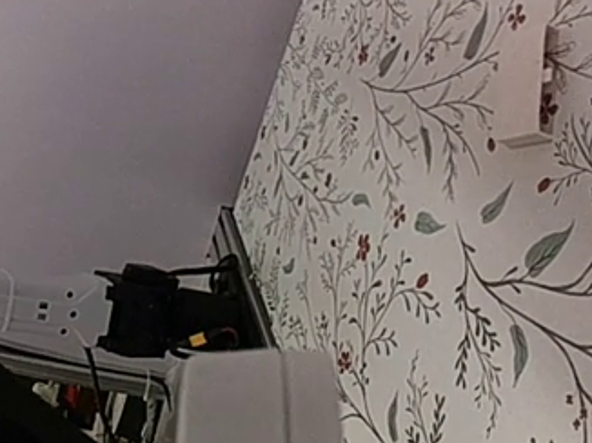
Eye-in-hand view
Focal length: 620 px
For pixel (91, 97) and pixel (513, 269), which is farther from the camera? Pixel (91, 97)
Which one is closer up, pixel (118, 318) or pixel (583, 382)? Pixel (583, 382)
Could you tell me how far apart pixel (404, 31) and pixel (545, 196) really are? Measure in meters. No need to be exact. Around 0.20 metres
